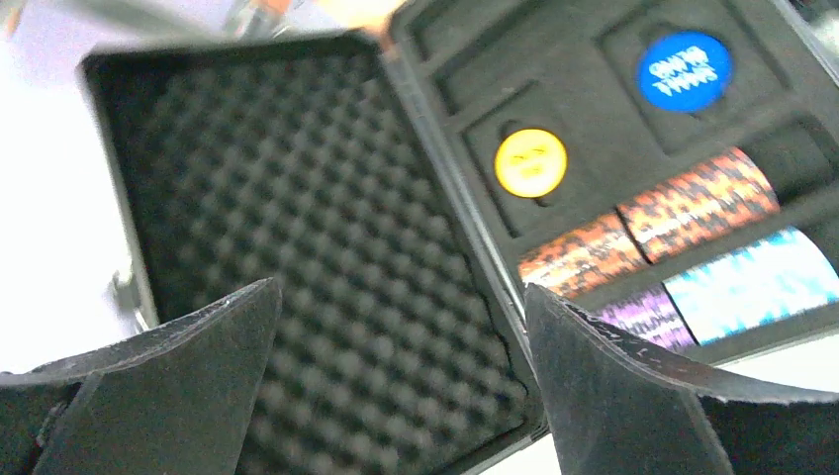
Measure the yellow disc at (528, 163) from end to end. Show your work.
Real size ≈ 5.1 cm
Endpoints: (495, 163), (566, 163)
Size in pixels = 566 − 495 = 71 px
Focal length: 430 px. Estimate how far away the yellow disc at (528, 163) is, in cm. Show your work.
Distance from the camera = focal length × real size ÷ size in pixels = 430 × 5.1 ÷ 71 = 30.9 cm
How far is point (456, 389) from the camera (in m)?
0.283
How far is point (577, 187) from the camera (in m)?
0.284
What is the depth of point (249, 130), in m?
0.308
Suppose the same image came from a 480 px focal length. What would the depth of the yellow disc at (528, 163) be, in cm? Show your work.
Distance from the camera = focal length × real size ÷ size in pixels = 480 × 5.1 ÷ 71 = 34.5 cm
